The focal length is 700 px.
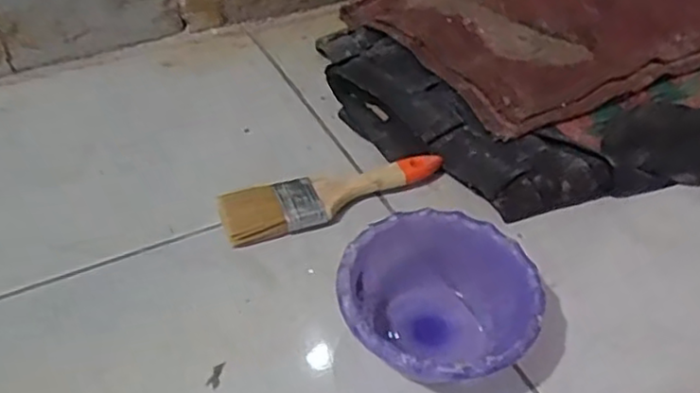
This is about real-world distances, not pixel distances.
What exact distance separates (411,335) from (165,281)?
18.0cm

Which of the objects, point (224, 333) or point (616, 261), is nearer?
point (224, 333)

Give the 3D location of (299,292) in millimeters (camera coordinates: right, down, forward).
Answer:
(-37, 69, 508)

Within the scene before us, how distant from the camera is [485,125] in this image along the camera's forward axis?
0.614 m

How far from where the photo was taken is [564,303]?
0.516 m

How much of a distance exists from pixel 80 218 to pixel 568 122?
0.423 meters

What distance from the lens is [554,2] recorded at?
762mm

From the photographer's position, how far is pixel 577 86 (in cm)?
65.4

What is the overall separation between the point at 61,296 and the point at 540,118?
1.368 feet

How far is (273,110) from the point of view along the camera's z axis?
2.177 feet

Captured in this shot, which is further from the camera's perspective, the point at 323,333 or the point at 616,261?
the point at 616,261

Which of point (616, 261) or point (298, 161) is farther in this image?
point (298, 161)

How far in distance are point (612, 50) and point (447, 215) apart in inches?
12.75

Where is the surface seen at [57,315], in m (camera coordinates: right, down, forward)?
(-0.200, 0.081, 0.479)

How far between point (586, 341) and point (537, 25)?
1.202ft

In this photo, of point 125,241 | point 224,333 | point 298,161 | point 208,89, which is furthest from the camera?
point 208,89

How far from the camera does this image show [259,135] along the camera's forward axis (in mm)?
636

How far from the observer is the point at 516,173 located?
1.850 ft

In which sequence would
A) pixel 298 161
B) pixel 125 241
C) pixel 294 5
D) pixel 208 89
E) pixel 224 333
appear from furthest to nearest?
pixel 294 5 → pixel 208 89 → pixel 298 161 → pixel 125 241 → pixel 224 333

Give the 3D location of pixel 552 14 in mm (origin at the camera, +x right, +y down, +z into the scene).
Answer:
(214, -192, 742)

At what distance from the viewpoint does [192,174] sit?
591mm

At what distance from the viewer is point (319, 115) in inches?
26.11

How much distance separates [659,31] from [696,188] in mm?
217
